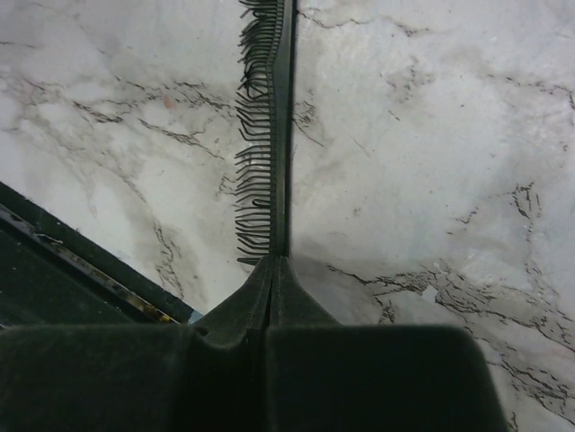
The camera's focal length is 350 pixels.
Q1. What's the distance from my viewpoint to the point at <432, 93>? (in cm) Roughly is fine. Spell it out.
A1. Thirteen centimetres.

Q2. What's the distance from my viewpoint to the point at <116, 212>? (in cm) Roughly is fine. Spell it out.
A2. Nineteen centimetres.

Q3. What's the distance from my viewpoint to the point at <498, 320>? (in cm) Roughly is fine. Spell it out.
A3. Fourteen centimetres.

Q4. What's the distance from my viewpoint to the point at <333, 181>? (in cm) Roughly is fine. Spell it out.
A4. Fifteen centimetres.

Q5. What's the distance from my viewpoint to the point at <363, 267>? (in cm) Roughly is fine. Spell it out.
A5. Fifteen centimetres.

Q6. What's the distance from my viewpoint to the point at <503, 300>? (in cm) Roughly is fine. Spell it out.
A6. Fourteen centimetres.

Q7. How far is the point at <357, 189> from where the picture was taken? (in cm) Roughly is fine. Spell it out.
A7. Fifteen centimetres.

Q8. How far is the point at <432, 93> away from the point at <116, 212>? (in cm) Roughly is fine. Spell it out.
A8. Sixteen centimetres.

